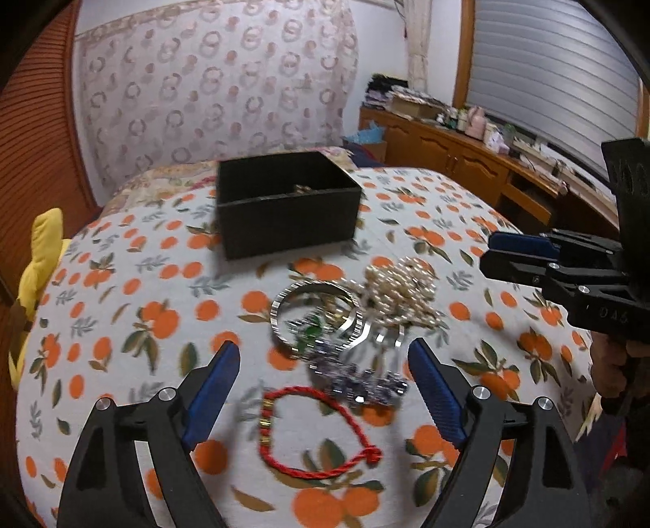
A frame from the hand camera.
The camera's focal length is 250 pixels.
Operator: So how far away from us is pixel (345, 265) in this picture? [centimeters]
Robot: about 22.1cm
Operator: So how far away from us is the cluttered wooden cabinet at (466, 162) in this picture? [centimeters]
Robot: about 120.4cm
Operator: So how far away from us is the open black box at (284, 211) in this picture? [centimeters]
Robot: about 19.9cm
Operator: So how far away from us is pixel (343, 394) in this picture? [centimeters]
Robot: about 13.6cm
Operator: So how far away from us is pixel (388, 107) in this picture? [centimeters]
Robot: about 167.2cm
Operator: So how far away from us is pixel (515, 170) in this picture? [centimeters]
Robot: about 93.1cm
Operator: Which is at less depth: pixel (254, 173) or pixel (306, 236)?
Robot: pixel (306, 236)
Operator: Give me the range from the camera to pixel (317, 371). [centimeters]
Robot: about 13.8cm
